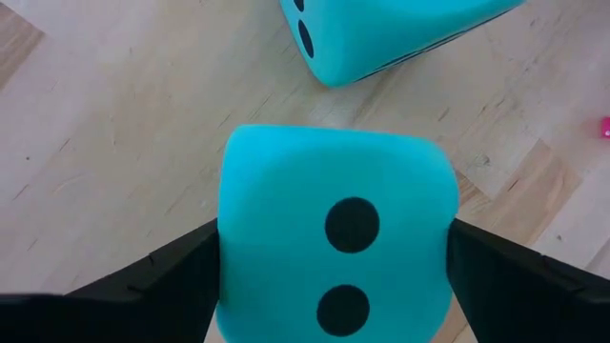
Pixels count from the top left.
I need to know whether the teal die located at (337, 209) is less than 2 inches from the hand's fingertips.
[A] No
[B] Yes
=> B
